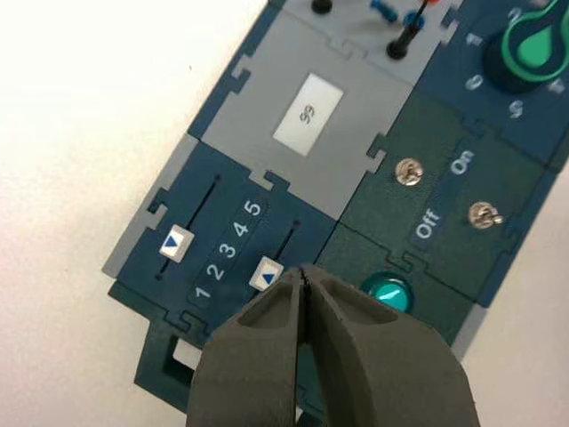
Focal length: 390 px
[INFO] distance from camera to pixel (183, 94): 330 mm
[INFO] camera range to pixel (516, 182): 251 mm
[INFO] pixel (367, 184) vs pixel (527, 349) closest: Pixel (367, 184)
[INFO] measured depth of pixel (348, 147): 247 mm
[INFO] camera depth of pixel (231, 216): 239 mm
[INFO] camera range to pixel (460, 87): 253 mm
